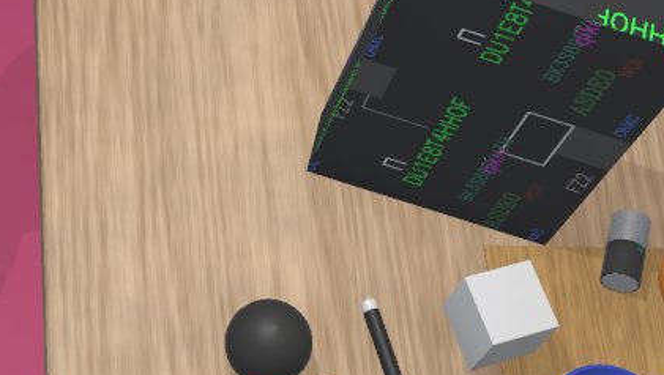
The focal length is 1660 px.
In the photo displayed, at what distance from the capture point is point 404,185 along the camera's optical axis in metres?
1.350

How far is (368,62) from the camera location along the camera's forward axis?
1.211 metres

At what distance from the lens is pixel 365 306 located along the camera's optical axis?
4.301 ft

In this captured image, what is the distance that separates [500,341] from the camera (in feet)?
4.170

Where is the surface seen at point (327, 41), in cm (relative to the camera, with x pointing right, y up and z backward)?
(-0.4, 12.5, -142.7)

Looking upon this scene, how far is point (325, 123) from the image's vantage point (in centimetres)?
133.0

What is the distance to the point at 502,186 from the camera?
132.1 centimetres

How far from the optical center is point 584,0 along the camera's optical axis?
3.678ft

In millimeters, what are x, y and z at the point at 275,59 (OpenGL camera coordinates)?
(-48, 109, -1406)

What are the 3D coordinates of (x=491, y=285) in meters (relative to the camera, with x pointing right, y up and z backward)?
(0.123, -0.076, -1.290)

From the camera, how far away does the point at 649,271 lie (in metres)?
1.400

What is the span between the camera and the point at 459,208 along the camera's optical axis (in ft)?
4.477
